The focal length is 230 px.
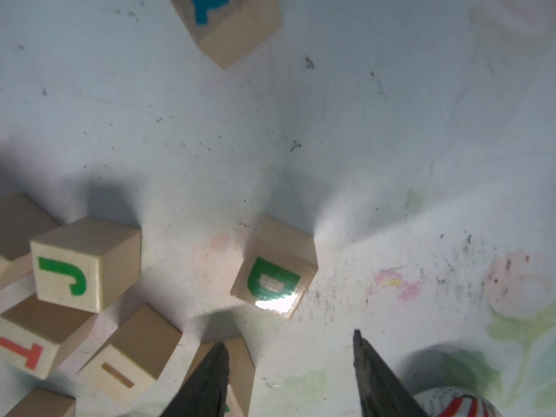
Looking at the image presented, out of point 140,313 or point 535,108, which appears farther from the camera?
point 140,313

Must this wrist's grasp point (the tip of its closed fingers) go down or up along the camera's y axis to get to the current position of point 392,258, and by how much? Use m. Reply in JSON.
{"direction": "up", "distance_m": 0.028}

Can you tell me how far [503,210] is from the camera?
0.114 metres

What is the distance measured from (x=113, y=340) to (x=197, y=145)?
10.0 centimetres

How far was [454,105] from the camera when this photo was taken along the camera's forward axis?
10.3 cm

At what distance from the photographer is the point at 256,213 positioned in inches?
4.84

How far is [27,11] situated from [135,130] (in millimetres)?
58

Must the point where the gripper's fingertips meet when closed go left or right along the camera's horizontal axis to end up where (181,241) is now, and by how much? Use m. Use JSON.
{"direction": "left", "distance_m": 0.057}

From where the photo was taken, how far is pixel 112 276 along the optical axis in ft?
0.367

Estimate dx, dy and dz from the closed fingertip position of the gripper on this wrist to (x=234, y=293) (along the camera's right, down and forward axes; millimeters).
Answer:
(-23, -19, 10)

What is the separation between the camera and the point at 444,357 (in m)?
0.141

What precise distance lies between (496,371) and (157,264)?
21.8 centimetres

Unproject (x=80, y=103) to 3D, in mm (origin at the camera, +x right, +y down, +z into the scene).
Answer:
(-92, -46, 114)

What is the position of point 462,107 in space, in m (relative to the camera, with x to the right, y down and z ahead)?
(0.082, -0.042, 0.103)

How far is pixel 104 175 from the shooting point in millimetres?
122

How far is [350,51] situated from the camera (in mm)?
100

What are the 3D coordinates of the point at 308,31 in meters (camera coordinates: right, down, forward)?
(0.013, -0.069, 0.100)

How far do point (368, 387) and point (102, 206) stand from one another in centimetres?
14.4

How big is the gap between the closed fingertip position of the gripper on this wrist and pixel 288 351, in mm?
62

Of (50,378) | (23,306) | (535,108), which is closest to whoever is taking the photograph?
(535,108)

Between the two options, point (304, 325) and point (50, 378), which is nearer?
point (304, 325)

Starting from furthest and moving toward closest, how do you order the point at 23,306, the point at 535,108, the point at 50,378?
the point at 50,378
the point at 23,306
the point at 535,108

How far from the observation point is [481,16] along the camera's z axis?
0.094 meters

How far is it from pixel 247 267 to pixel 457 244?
0.110 m

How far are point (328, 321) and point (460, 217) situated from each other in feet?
0.292

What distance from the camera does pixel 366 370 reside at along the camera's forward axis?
7.6cm

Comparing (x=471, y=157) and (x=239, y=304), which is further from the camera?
(x=239, y=304)
